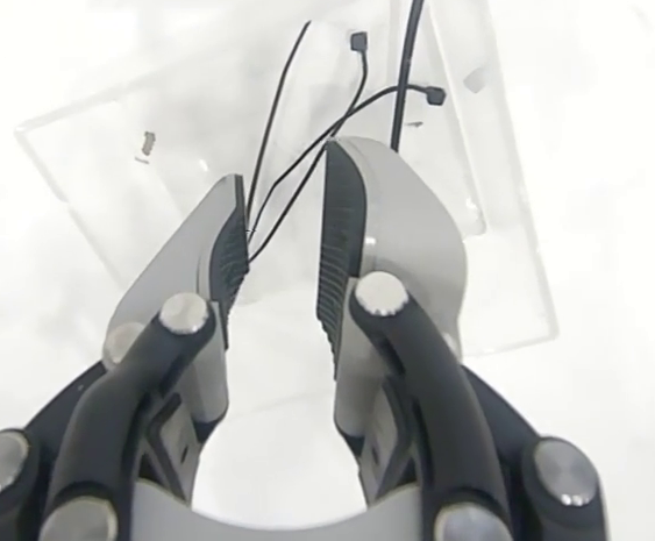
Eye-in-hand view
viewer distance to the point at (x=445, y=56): 12.8 centimetres
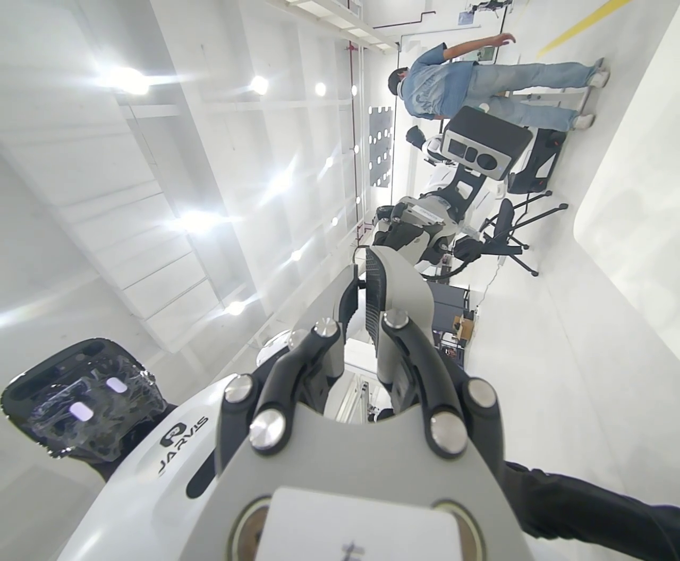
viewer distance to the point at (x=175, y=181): 295.2 centimetres
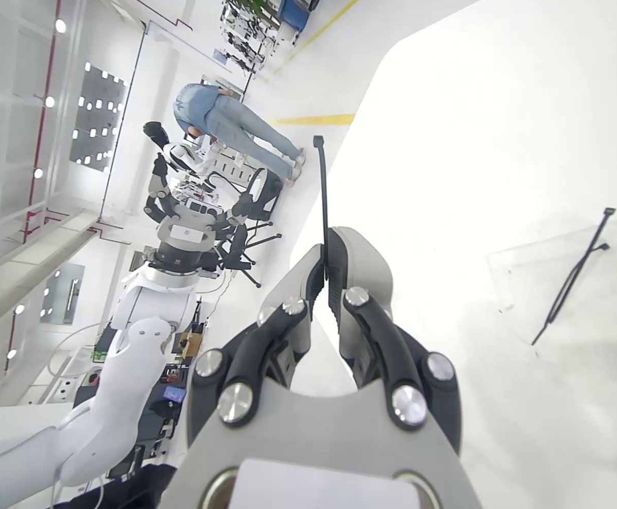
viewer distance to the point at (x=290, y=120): 342.4 centimetres
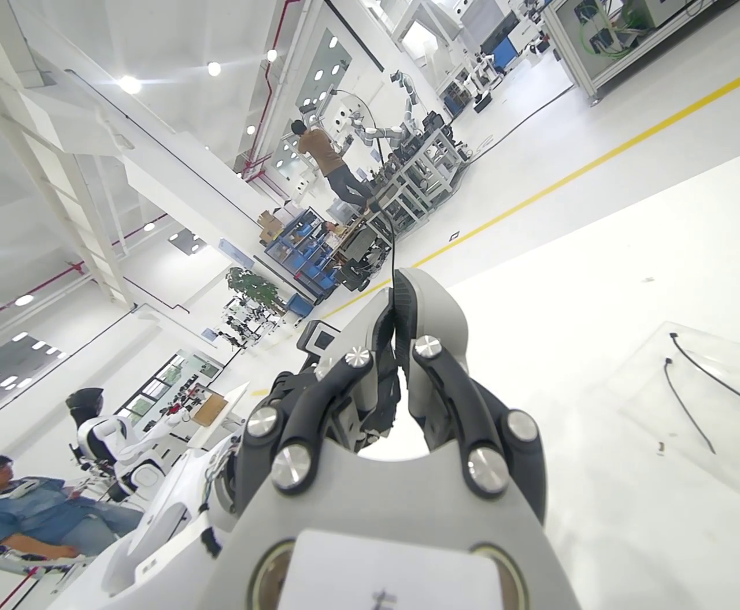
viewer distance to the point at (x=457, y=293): 65.2 centimetres
